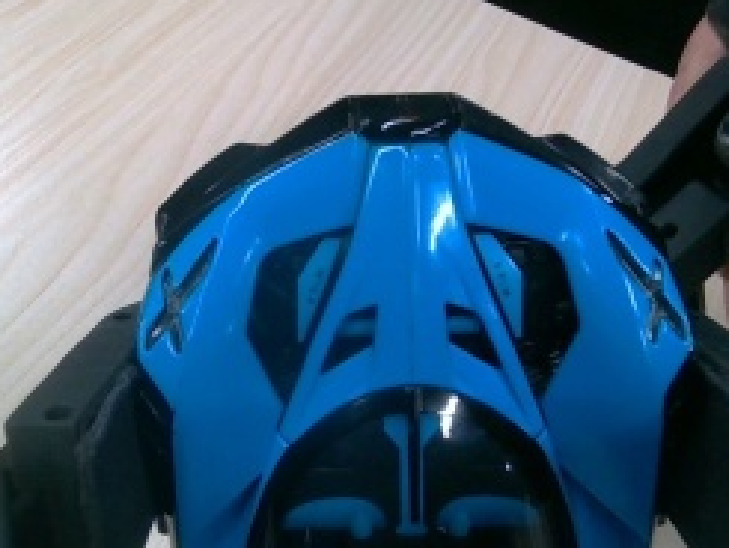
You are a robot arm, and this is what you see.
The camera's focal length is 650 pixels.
Depth comparison between point (644, 260) and point (174, 7): which is farther? -> point (174, 7)
For this image, determine the depth of point (221, 430). (Unit: millimetres) -> 74
By how much does the camera's distance to point (171, 144) exceed its distance to point (182, 341) in millimetres? -> 214
